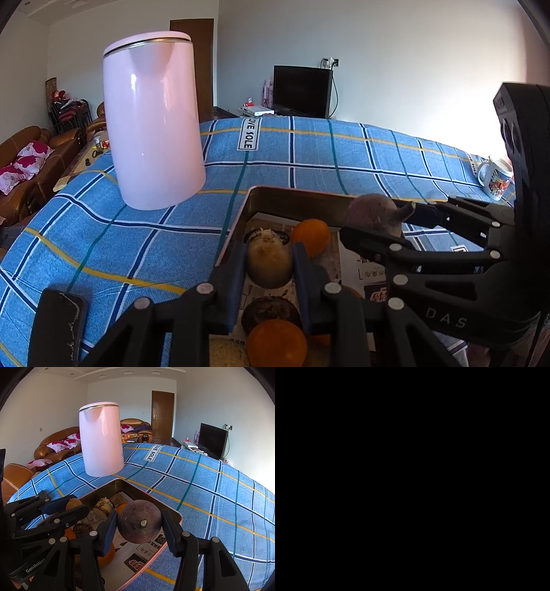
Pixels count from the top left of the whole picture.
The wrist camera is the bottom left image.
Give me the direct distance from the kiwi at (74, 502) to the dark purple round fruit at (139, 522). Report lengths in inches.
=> approx. 3.6 inches
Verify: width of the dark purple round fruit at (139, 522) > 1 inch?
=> yes
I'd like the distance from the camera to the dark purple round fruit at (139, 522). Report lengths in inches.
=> approx. 3.8 inches
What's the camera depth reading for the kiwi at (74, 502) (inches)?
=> approx. 4.8 inches
